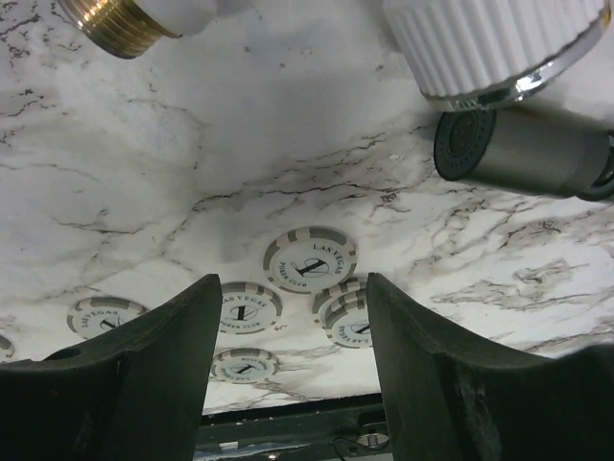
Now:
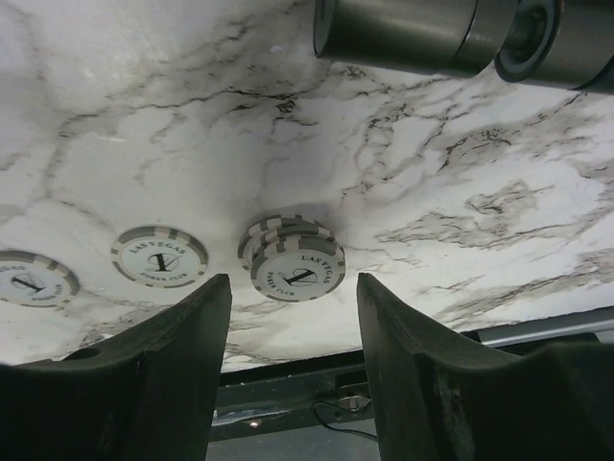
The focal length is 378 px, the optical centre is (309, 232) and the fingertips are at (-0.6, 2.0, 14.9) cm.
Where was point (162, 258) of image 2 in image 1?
[244, 310]
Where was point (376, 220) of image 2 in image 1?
[435, 285]
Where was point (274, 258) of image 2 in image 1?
[351, 313]
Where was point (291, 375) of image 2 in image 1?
[318, 411]
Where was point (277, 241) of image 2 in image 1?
[356, 302]
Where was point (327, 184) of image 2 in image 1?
[403, 256]
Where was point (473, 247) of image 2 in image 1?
[511, 309]
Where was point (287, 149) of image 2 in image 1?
[379, 228]
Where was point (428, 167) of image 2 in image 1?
[489, 246]
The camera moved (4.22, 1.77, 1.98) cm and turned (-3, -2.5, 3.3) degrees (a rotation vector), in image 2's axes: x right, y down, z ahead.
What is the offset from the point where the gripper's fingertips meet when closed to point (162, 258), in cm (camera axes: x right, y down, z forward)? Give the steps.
Same point in image 1: (244, 310)
Lens distortion: small
Corrected for the turn = (244, 310) rotated by (3, 2.5, -3.3) degrees = (265, 292)
Parallax in x = 265 − 162 = 103 px
Pixels from centre = 265 − 309 = -44 px
Depth = (focal length × move right − pixels from centre × move ahead) / parallax = (378 × 4.22 − (-44) × 1.98) / 103 = (1595.16 − (-87.12)) / 103 = 1682.28 / 103 = 16.3 cm
Right of the camera = (x − centre x) × depth / focal length = (162 − 309) × 16.3 / 378 = -6.3 cm
Down from the camera = (y − centre y) × depth / focal length = (258 − 232) × 16.3 / 378 = 1.1 cm
Offset = (right, down, depth) − fingertips = (-6.3, 1.1, 16.3) − (-0.6, 2.0, 14.9) = (-5.7, -0.9, 1.4) cm
Is that point where the fingertips would close? no
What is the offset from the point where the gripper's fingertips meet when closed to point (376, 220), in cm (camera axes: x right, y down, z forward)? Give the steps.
Same point in image 1: (435, 285)
Lens distortion: small
Corrected for the turn = (435, 285) rotated by (3, 2.5, -3.3) degrees = (455, 258)
Parallax in x = 455 − 376 = 79 px
Pixels from centre = 455 − 309 = 146 px
Depth = (focal length × move right − pixels from centre × move ahead) / parallax = (378 × 4.22 − 146 × 1.98) / 79 = (1595.16 − 289.08) / 79 = 1306.08 / 79 = 16.5 cm
Right of the camera = (x − centre x) × depth / focal length = (376 − 309) × 16.5 / 378 = 2.9 cm
Down from the camera = (y − centre y) × depth / focal length = (220 − 232) × 16.5 / 378 = -0.5 cm
Offset = (right, down, depth) − fingertips = (2.9, -0.5, 16.5) − (-0.6, 2.0, 14.9) = (3.5, -2.5, 1.6) cm
Is that point where the fingertips would close? no
